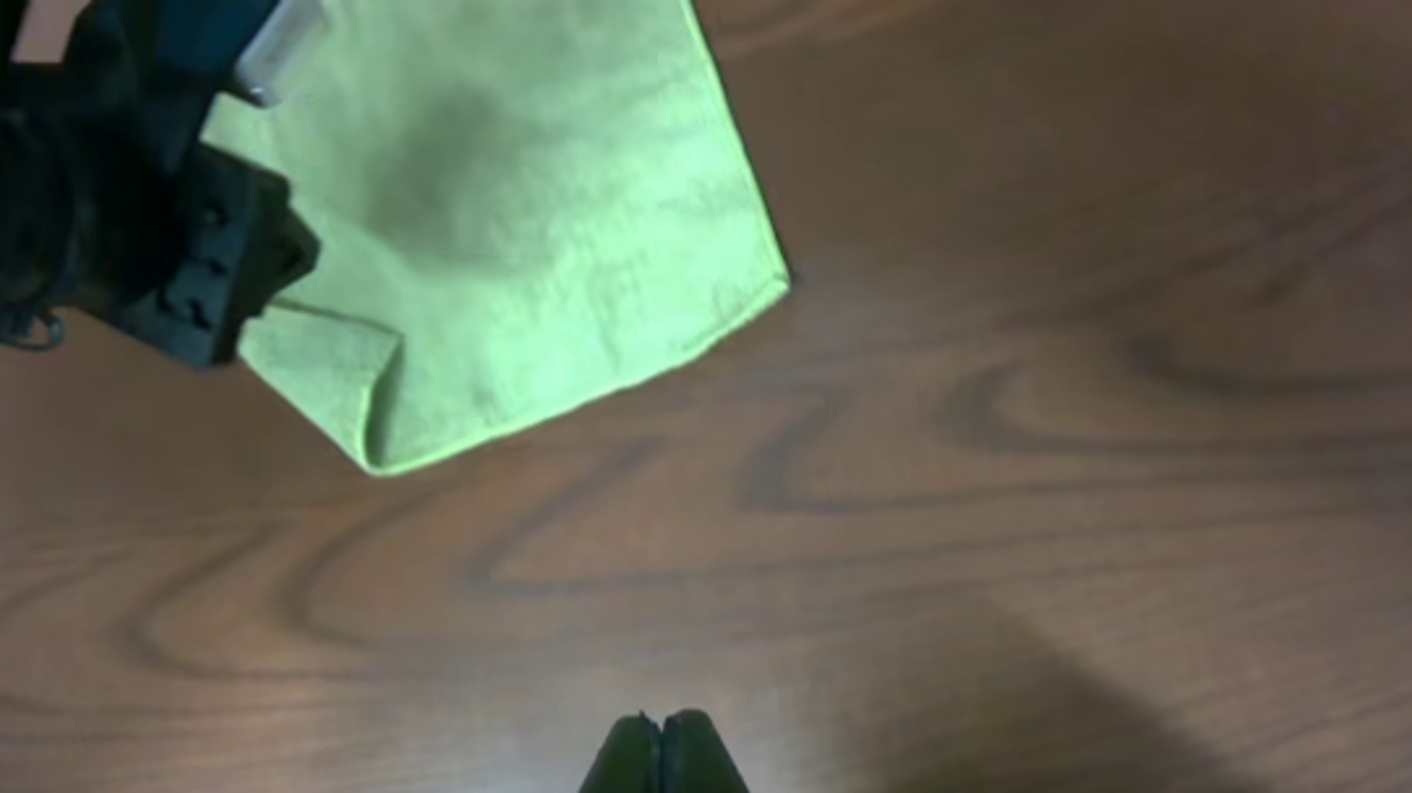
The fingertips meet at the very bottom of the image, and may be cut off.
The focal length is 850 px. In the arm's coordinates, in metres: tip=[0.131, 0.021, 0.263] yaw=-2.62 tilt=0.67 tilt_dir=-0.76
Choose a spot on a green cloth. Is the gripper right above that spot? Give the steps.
Green cloth: at (497, 139)
Where the gripper would land: (795, 682)
Offset right in the picture ≈ -0.146 m
Offset up in the picture ≈ 0.271 m
Picture right, in the arm's axes = (cos(yaw), sin(yaw)) = (cos(-2.62), sin(-2.62)) = (-0.867, -0.498)
Picture up, in the arm's axes = (-sin(yaw), cos(yaw)) = (0.498, -0.867)
Move = offset right × picture right + offset up × picture up = -0.146 × (-0.867, -0.498) + 0.271 × (0.498, -0.867) = (0.262, -0.162) m
New position = tip + move = (0.131, 0.021) + (0.262, -0.162) = (0.393, -0.141) m
Length of the move = √(0.262² + (-0.162)²) = 0.308 m
Lined up (within 0.02 m)? 0.308 ≥ 0.02, so no
